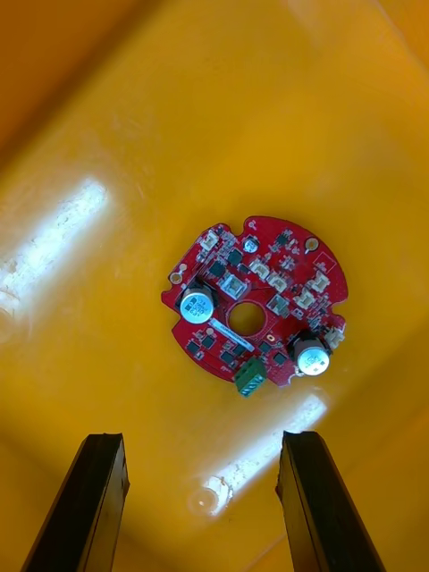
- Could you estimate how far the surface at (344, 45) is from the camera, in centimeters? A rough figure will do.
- Approximately 17 cm.
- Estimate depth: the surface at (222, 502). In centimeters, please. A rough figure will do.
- Approximately 21 cm.
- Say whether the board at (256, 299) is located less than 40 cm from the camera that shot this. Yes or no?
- Yes.
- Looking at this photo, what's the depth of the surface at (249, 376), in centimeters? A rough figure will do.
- Approximately 18 cm.
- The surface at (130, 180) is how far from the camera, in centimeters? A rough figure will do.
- Approximately 17 cm.
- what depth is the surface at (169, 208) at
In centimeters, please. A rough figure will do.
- Approximately 18 cm.
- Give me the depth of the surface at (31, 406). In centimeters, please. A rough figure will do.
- Approximately 19 cm.
